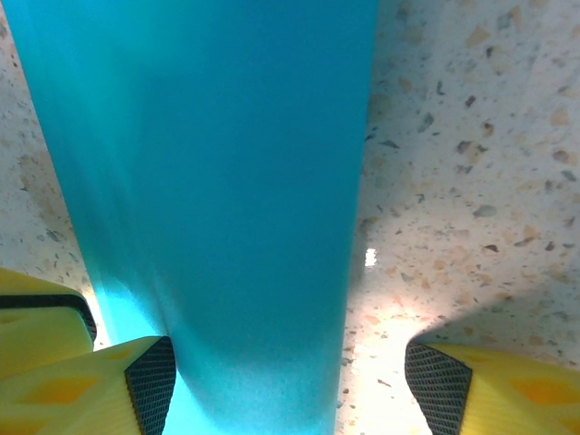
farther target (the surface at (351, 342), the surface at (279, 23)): surface at (351, 342)
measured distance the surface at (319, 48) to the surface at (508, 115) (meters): 0.034
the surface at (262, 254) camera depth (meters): 0.084
